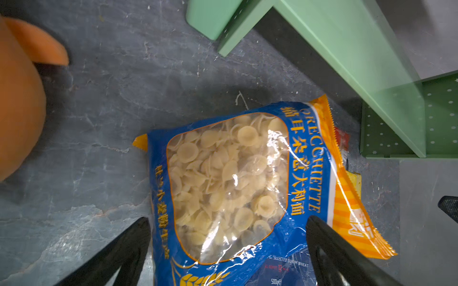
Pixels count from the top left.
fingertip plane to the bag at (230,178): 62 mm
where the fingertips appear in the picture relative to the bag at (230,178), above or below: below
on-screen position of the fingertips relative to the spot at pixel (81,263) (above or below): above
